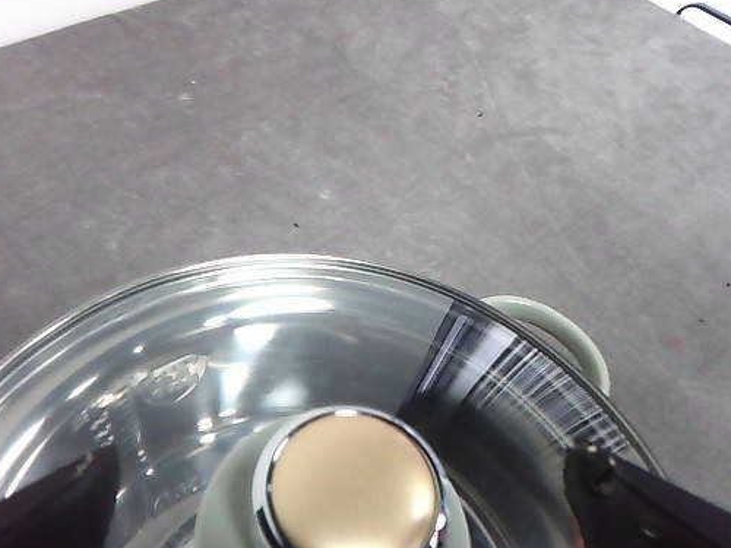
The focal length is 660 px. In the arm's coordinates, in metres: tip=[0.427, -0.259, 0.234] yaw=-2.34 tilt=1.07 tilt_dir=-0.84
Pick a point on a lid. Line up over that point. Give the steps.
Lid: pixel (199, 361)
Spot straight below the gripper: (334, 507)
Gap right in the image ~ -0.044 m
Gap up in the image ~ 0.086 m
Image right, in the arm's axes = (cos(yaw), sin(yaw)) = (cos(-2.34), sin(-2.34)) = (-0.696, -0.718)
Image up, in the arm's axes = (-sin(yaw), cos(yaw)) = (0.718, -0.696)
Move = gap right * image right + gap up * image up = -0.044 * (-0.696, -0.718) + 0.086 * (0.718, -0.696) = (0.092, -0.028) m
Goal = tip + move = (0.427, -0.259) + (0.092, -0.028) = (0.519, -0.287) m
Distance to move = sqrt(0.092**2 + (-0.028)**2) = 0.096 m
Lined up to begin with (within 0.02 m)? 0.096 >= 0.02, so no
